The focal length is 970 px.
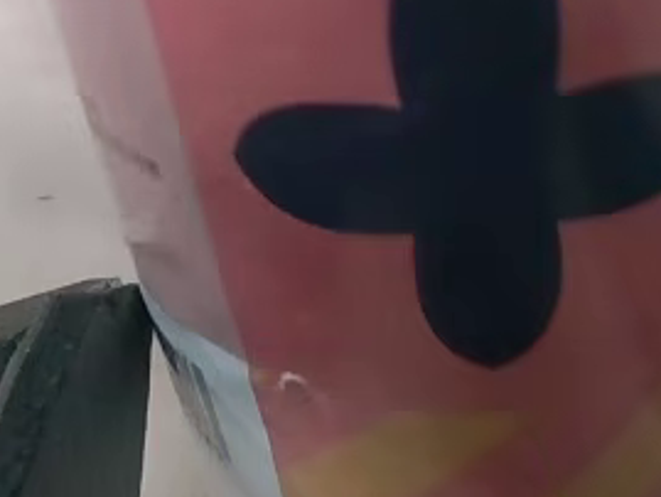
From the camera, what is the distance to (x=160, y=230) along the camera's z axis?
76mm

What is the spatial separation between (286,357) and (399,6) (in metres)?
0.03

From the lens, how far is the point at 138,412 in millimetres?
91

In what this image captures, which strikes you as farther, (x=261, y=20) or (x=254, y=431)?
(x=254, y=431)

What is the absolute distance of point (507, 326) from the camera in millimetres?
70

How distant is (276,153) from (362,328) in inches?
0.59

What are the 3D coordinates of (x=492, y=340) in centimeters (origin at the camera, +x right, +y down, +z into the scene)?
(1.2, 0.7, 7.1)

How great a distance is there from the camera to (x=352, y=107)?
0.207 ft

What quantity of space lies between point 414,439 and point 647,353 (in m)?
0.02

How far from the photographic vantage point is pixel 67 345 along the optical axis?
7.5 cm

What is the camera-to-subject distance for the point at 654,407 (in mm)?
79

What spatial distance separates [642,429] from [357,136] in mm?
36

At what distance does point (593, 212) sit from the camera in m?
0.07

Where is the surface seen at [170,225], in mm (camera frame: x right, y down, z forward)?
(-12, -2, 75)

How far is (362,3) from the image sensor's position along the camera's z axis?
58 millimetres

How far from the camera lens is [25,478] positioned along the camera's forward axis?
0.212ft

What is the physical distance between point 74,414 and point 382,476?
2.5 centimetres

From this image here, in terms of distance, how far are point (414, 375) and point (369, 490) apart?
0.049 feet

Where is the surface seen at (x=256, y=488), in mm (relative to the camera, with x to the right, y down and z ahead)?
(-7, 21, 88)
